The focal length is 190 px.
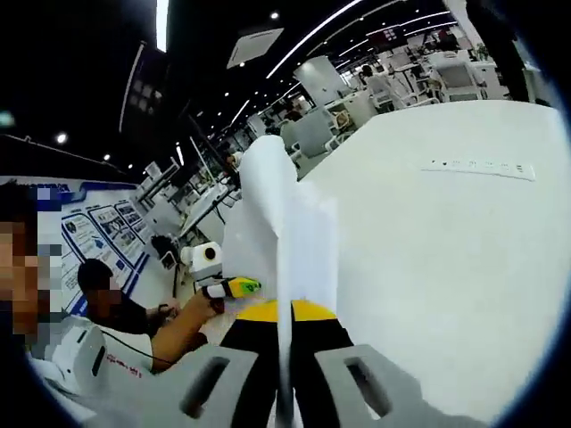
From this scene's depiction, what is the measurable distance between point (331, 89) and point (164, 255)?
589.0 centimetres

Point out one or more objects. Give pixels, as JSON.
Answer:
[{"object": "papers", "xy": [284, 232]}, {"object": "table", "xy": [446, 250]}]

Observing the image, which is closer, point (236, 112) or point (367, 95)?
point (367, 95)

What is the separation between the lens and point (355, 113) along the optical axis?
9.611 feet

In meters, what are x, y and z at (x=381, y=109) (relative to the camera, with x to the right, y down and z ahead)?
(1.734, -1.952, 2.688)

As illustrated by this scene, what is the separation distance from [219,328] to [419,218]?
421 millimetres

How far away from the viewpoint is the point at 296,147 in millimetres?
2593

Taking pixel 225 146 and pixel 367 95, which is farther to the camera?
pixel 225 146

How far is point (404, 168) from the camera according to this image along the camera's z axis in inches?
14.62

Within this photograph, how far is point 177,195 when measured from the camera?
4399mm

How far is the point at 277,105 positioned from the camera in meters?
4.596

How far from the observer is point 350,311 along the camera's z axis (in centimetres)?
21.3

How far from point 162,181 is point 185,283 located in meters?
2.867

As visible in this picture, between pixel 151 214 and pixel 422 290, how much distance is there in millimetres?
4853

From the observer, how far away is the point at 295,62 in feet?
14.218

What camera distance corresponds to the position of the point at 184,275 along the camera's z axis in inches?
113.32

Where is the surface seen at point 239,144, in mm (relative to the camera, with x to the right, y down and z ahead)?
(-1331, -2054, 5002)
